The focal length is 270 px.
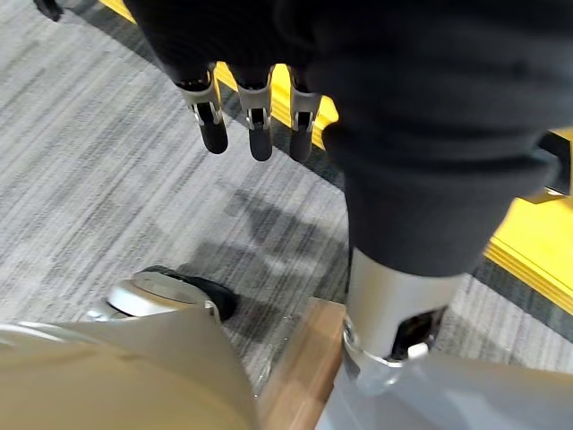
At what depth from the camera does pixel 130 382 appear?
0.103 metres

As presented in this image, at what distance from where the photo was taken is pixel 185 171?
564mm

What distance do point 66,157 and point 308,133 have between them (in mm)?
599

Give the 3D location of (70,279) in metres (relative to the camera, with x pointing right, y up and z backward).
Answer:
(-0.402, -0.101, -0.487)

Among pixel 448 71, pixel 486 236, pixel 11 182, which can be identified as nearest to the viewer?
pixel 448 71

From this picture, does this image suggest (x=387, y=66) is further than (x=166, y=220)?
No

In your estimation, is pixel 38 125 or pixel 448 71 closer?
pixel 448 71

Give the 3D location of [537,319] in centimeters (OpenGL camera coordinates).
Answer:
(52.0, -20.5, -57.8)

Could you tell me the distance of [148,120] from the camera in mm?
583

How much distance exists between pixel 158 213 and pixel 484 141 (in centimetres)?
57.4

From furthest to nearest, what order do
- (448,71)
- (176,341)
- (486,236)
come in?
(176,341), (486,236), (448,71)

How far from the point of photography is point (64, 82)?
579mm

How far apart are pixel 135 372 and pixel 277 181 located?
0.495 m

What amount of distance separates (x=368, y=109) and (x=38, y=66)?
83.2 centimetres

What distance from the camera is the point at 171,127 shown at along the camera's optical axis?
58.5cm

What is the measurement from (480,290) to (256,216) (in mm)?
492

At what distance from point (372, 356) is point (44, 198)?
66.1 cm

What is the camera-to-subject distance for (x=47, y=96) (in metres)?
0.567

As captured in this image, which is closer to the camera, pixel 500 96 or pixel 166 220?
pixel 500 96

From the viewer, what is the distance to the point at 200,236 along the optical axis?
53.6 centimetres

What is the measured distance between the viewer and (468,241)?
0.069m

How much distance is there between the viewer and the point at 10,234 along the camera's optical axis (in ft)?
1.614

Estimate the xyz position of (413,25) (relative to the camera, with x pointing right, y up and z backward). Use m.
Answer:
(0.021, 0.035, -0.047)
